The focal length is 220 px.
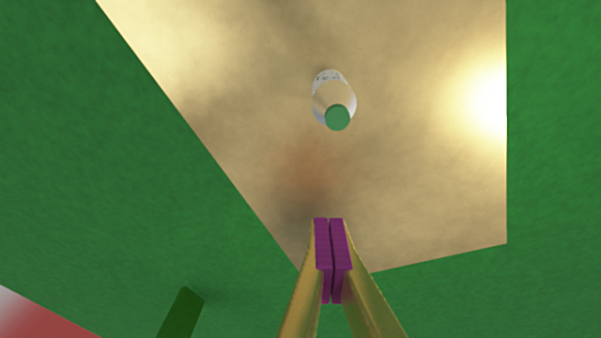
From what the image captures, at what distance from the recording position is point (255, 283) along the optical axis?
2.417m

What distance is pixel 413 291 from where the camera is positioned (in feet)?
7.708

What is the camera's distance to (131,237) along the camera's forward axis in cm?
212.1

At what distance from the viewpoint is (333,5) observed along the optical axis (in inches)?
14.19

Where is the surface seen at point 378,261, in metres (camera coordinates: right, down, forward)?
(0.243, 0.287, 0.689)

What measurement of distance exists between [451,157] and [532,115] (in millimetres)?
1399

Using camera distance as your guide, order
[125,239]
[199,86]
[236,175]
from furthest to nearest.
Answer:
[125,239] > [236,175] > [199,86]

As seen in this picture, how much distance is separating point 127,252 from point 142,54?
2568 millimetres

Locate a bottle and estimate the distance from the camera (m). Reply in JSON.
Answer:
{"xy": [331, 98], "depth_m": 0.282}

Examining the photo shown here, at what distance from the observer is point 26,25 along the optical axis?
4.029 feet

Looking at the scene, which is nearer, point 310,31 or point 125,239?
point 310,31

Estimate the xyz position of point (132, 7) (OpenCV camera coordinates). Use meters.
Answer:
(-0.284, -0.274, 0.376)

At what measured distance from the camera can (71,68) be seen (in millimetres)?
1334

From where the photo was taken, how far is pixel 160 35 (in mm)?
396

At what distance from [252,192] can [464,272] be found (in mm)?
2506

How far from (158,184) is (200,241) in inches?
26.96

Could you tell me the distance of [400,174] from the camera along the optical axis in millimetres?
521
